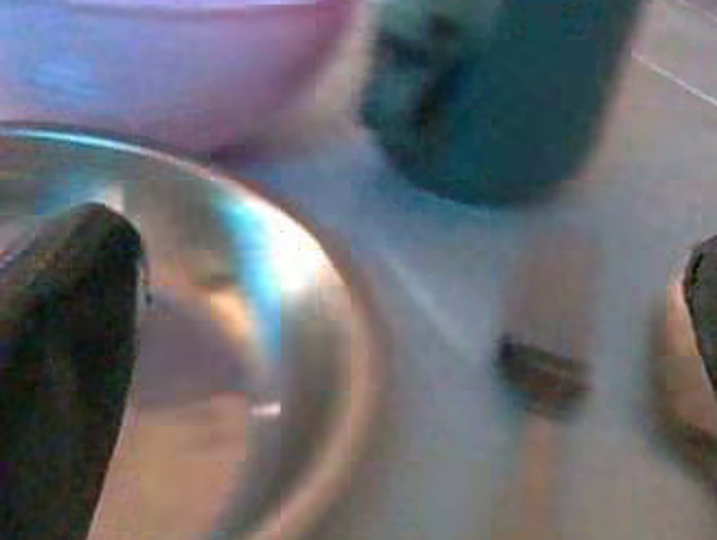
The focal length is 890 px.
1. Let me know the depth of the plate at (198, 446). (Unit: inches)
6.8in from the camera.
2. Let me know the depth of the point at (658, 139). (Unit: inches)
Maybe 13.6in.
3. Looking at this photo, what's the depth of the point at (95, 93) in inches?
It's about 8.4in away.
4. Which is the more faraway one, the point at (393, 227) or the point at (191, 194)?
That's the point at (393, 227).
5. What's the depth of the point at (395, 279) in this frame in inches?
Roughly 9.3in from the viewpoint.
